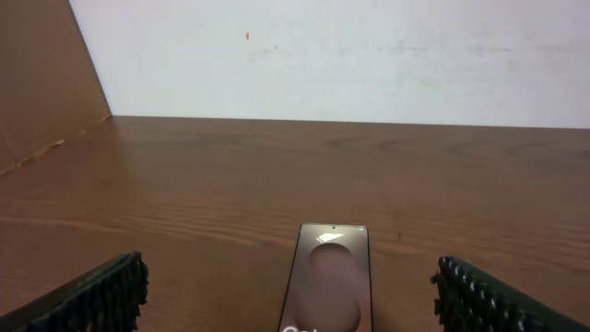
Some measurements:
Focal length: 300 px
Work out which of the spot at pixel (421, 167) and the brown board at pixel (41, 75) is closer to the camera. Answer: spot at pixel (421, 167)
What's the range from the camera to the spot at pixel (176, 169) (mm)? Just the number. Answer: 472
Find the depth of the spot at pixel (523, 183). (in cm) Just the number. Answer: 40.8
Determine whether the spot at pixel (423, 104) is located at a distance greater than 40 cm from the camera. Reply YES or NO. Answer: YES
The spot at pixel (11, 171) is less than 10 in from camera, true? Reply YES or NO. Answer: NO
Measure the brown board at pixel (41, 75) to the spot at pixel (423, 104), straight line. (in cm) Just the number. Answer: 69.3
